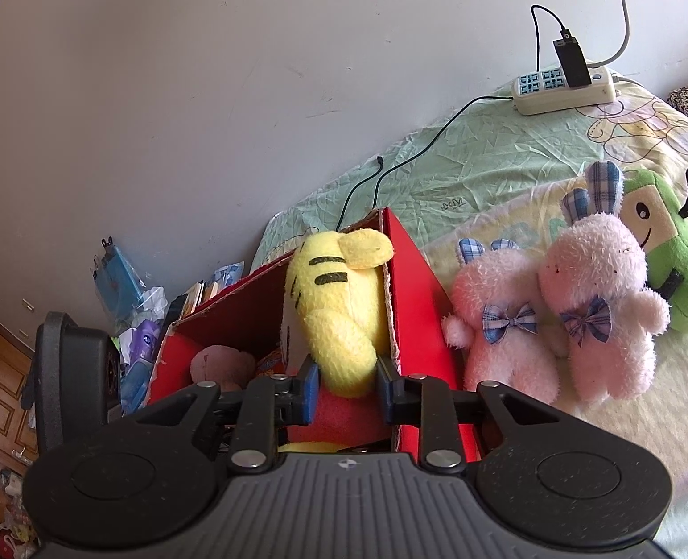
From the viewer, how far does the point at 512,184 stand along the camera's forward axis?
34.2cm

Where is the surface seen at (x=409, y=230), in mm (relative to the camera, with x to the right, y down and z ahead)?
(82, -60, 407)

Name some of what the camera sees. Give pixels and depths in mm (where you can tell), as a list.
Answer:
- box wall (416,304): 199 mm
- power strip (563,90): 332 mm
- green plush (661,250)

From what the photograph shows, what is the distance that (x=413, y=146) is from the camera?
1.773ft

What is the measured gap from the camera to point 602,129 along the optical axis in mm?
292

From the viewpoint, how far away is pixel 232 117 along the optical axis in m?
0.560

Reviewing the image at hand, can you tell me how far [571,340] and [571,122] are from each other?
13.02 inches

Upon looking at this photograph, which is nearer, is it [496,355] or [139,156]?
[496,355]

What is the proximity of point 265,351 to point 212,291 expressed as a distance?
0.382 metres

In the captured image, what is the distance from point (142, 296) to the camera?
80.4cm

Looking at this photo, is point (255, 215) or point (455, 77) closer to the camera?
point (455, 77)

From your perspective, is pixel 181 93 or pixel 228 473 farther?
pixel 181 93

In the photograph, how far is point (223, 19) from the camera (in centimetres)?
41.7

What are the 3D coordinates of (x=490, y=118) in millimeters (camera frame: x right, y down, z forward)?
(231, -254, 448)

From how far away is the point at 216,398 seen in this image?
0.084 metres

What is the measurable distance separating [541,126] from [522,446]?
461 mm

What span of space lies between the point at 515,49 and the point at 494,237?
1.328 ft

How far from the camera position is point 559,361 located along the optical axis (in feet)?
0.645
